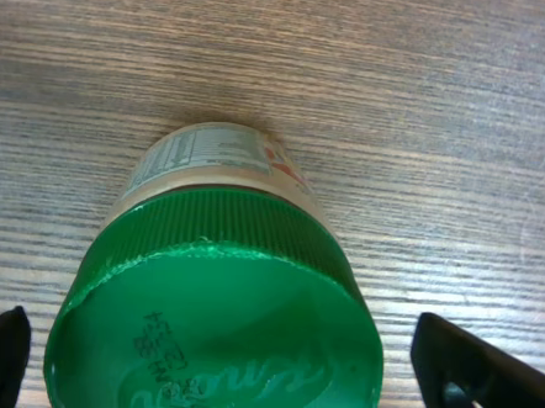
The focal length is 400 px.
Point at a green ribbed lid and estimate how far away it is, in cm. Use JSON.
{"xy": [215, 317], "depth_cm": 6.9}
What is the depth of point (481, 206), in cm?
15.4
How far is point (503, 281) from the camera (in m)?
0.168
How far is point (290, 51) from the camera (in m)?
0.132
